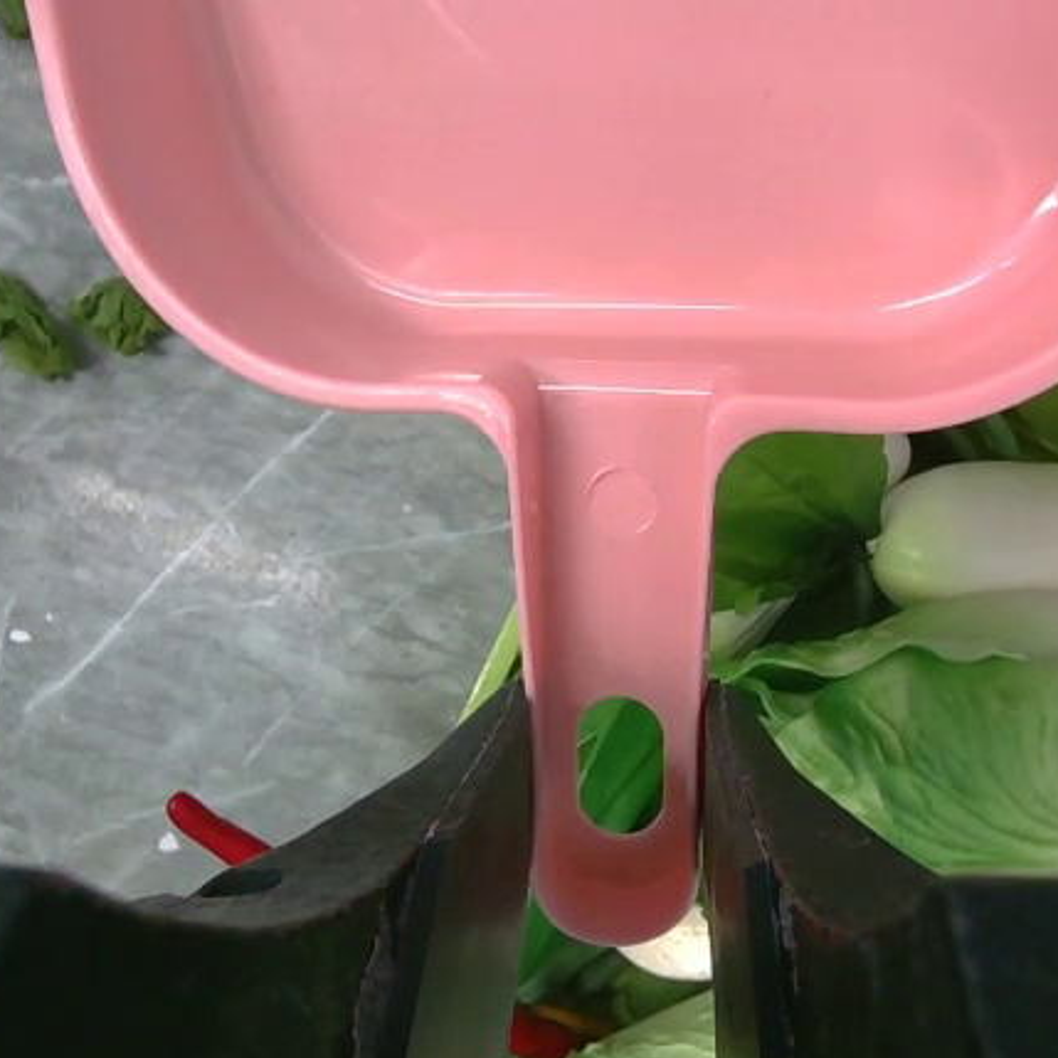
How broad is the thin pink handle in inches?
1.0
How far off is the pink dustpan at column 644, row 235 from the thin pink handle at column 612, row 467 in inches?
1.3
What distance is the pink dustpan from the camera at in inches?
5.2
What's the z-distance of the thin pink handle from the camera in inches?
4.9
